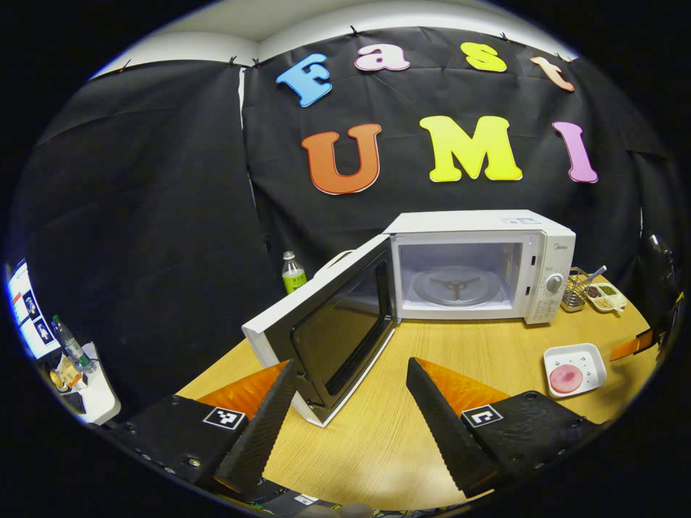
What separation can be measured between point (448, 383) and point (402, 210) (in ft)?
2.288

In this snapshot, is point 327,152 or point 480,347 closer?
point 480,347

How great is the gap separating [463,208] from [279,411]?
2.504 feet

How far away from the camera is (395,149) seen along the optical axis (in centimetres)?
67.5

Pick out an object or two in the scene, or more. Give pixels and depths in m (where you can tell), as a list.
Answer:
- white square plate (575, 368)
- white microwave (549, 244): 0.288 m
- glass turntable (456, 284)
- green-labelled bottle (292, 273): 0.541 m

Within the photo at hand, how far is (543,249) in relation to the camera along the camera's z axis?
298 millimetres

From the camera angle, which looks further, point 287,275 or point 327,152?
point 327,152

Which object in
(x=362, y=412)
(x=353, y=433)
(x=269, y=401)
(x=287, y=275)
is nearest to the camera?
(x=269, y=401)

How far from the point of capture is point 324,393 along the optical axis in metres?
0.262

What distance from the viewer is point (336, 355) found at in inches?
12.38

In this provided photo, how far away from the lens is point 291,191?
804 mm

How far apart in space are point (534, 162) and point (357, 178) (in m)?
0.636

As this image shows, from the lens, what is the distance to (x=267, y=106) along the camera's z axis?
2.392ft

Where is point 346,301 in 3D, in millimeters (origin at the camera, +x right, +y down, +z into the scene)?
(1, 68, 318)

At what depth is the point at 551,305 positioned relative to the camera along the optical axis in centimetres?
32.1

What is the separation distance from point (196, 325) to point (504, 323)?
94.5 centimetres

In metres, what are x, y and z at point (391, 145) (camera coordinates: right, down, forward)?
(0.151, -0.432, 0.674)

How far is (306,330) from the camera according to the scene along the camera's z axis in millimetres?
235
